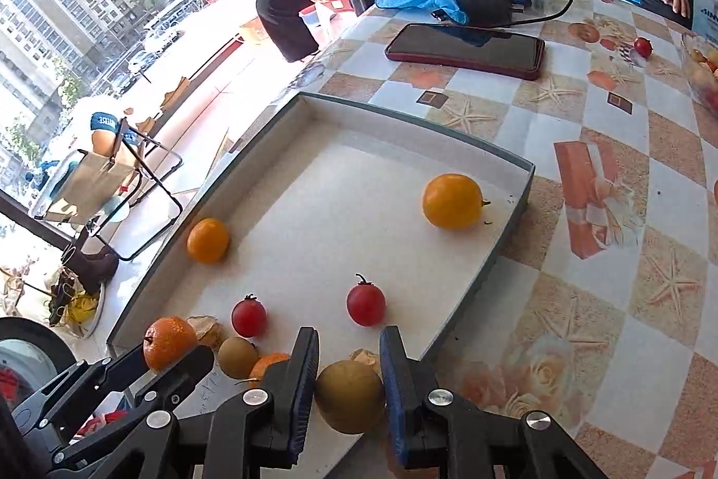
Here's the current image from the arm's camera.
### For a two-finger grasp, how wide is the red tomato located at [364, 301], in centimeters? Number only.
2.2

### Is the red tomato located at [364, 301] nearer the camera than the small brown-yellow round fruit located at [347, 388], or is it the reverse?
small brown-yellow round fruit

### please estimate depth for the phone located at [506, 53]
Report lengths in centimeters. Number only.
23.4

